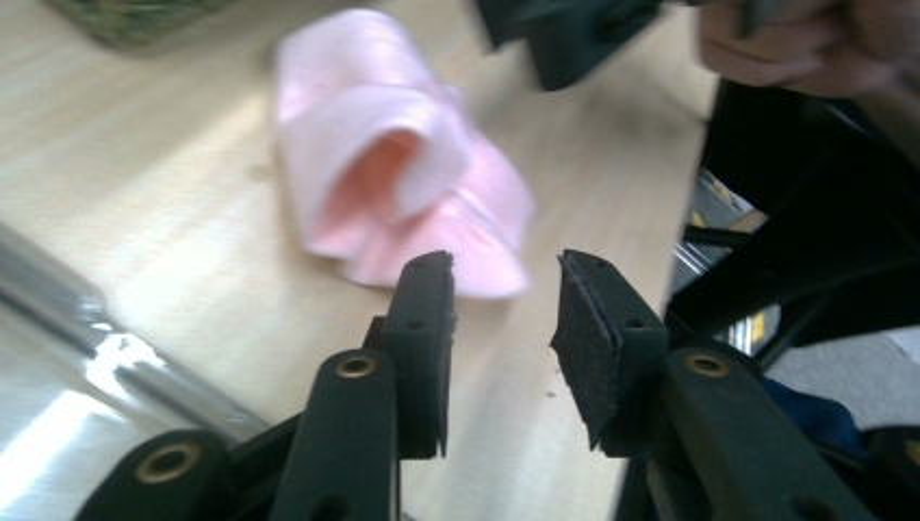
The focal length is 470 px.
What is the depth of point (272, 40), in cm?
15.9
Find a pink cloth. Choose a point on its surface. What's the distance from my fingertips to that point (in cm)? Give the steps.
Where the fingertips would meet: pixel (501, 291), depth: about 11.4 cm
Pink cloth: pixel (406, 189), depth: about 13.3 cm
Forward = object depth - fingertip depth = 13.3 - 11.4 = 1.9 cm
Right of the fingertips: about -2.5 cm
Down from the fingertips: about -2.7 cm
Straight-line distance = sqrt(forward^2 + right^2 + down^2) = sqrt(1.9^2 + (-2.5)^2 + (-2.7)^2) = 4.1 cm
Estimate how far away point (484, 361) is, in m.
0.150
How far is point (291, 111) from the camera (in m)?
0.147
